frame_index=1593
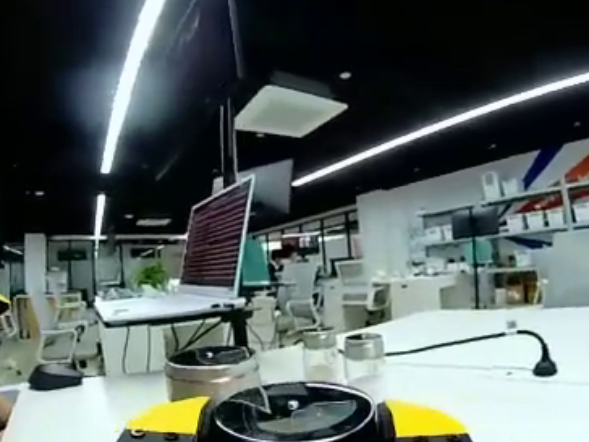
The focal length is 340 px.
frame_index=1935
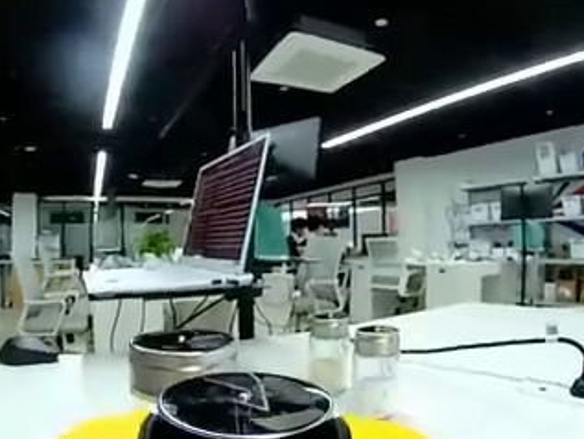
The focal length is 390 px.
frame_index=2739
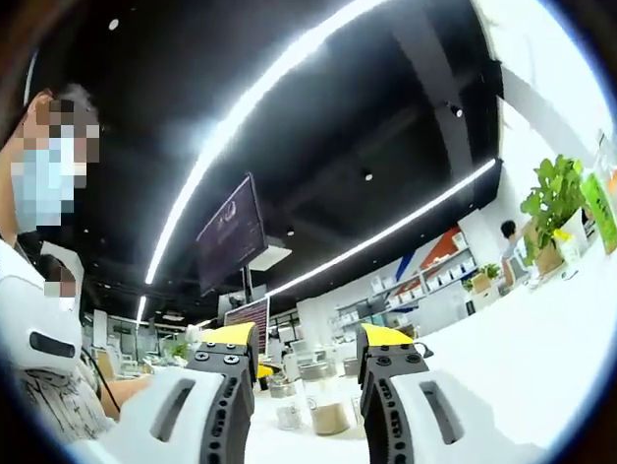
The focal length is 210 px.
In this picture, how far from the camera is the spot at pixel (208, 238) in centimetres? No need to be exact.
99
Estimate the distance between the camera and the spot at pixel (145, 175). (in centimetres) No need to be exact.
184
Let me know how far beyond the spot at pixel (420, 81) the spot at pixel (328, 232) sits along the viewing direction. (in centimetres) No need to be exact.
198
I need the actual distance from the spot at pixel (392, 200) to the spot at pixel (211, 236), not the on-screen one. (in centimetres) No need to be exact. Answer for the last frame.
301
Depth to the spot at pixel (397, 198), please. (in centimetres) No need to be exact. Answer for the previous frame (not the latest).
531
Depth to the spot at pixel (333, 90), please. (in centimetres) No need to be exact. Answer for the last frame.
169
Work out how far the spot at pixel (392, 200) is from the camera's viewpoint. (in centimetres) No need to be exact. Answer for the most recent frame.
325
